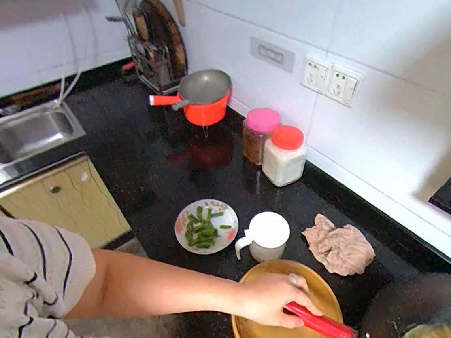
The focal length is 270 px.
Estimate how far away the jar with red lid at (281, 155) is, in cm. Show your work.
Opposite edges: (283, 124), (283, 186)
Real size ≈ 20.2 cm
Size in pixels = 186 - 124 = 62 px
Distance from the camera = focal length · real size / size in pixels = 270 · 20.2 / 62 = 88.0 cm
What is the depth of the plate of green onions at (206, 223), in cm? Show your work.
Opposite edges: (174, 227), (238, 227)
Real size ≈ 18.7 cm
Size in pixels = 238 - 174 = 64 px
Distance from the camera = focal length · real size / size in pixels = 270 · 18.7 / 64 = 78.9 cm
